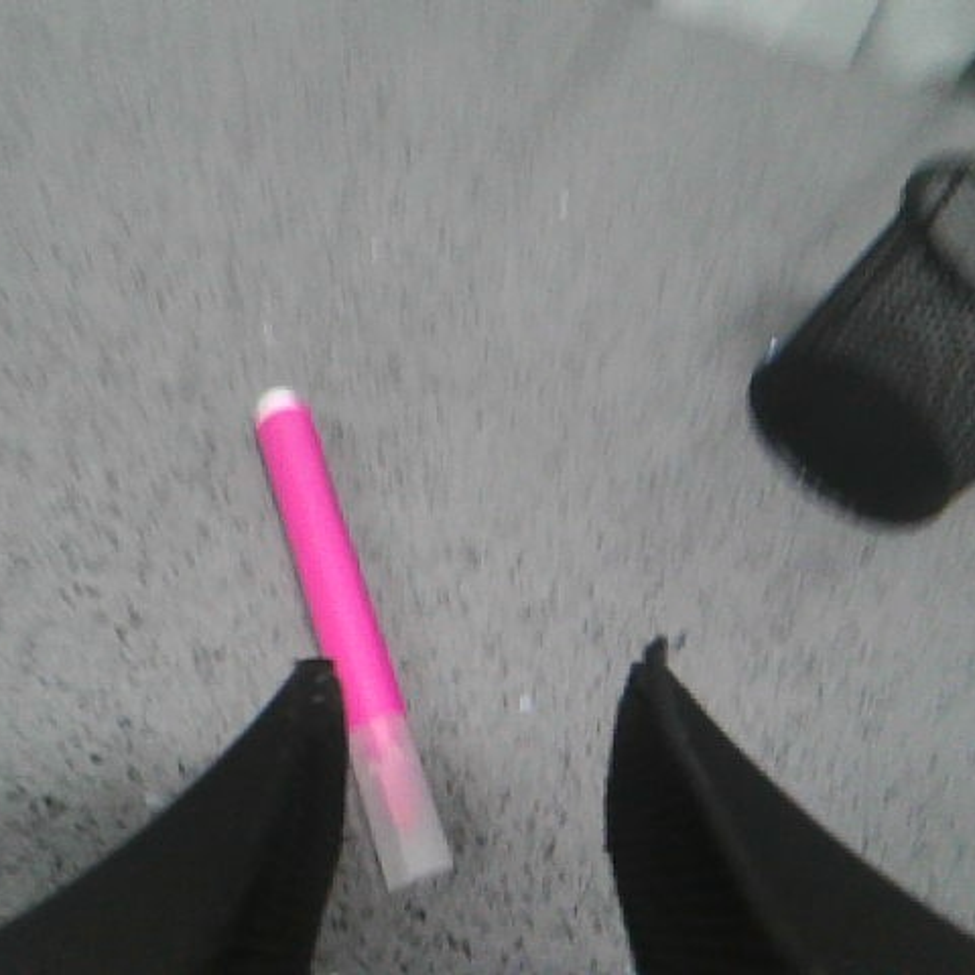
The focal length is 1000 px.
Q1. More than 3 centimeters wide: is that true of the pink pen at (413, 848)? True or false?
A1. false

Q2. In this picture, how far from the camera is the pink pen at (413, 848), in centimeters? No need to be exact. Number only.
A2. 22

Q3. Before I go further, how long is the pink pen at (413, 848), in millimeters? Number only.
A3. 131

